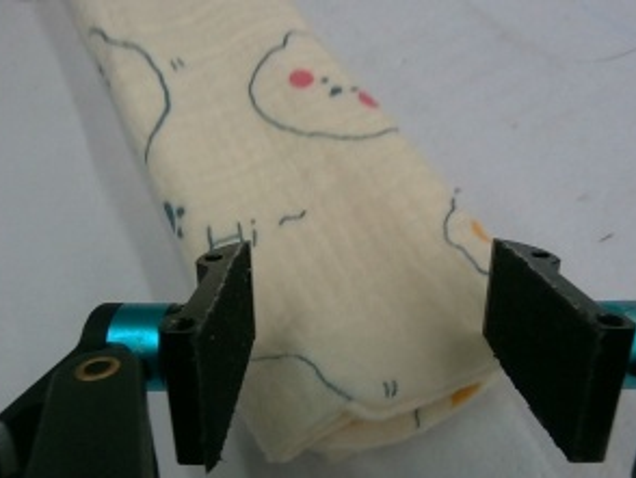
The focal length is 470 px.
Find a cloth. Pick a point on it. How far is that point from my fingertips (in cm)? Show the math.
Where the fingertips would meet: at (359, 286), depth ≈ 11.2 cm
Cloth: at (282, 163), depth ≈ 12.6 cm
Forward = object depth - fingertip depth = 12.6 - 11.2 = 1.4 cm
Right of the fingertips ≈ -1.9 cm
Down from the fingertips ≈ -3.2 cm
Straight-line distance = sqrt(forward^2 + right^2 + down^2) = sqrt(1.4^2 + (-1.9)^2 + (-3.2)^2) = 4.0 cm
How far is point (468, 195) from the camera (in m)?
0.145
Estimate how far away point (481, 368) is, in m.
0.094
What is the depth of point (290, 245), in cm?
11.1
